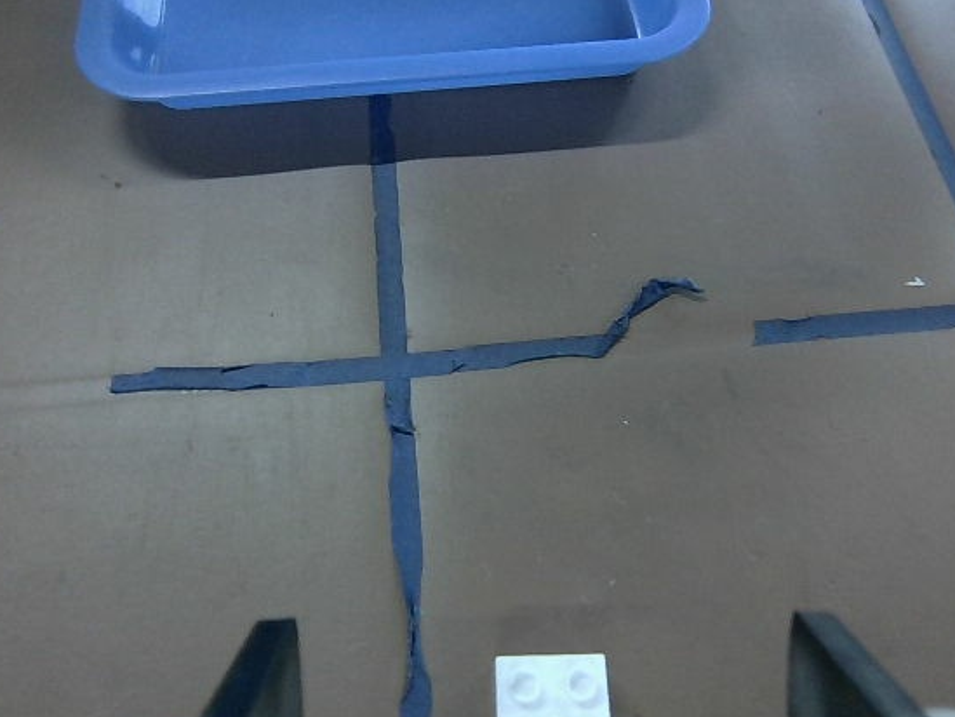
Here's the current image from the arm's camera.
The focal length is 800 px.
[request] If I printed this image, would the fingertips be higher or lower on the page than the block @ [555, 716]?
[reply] higher
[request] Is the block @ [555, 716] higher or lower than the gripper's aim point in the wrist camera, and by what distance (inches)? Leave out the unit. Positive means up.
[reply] -1.9
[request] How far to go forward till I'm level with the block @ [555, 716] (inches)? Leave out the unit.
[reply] 2.2
